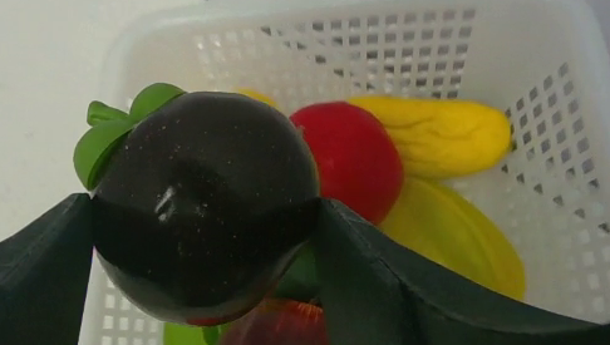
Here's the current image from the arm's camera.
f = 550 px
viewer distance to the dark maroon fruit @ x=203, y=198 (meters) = 0.123
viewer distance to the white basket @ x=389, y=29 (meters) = 0.326
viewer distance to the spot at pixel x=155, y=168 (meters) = 0.124
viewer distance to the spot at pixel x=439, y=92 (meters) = 0.369
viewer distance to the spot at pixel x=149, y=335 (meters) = 0.304
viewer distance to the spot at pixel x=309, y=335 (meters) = 0.253
